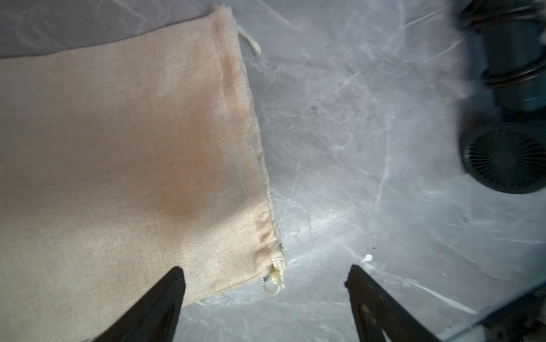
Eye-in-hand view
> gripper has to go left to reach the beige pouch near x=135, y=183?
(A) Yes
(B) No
A
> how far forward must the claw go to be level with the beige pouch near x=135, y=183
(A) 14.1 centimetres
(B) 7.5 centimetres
B
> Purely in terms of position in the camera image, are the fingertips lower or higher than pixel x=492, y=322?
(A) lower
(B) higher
B
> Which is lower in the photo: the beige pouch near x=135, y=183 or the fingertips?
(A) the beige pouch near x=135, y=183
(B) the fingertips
B
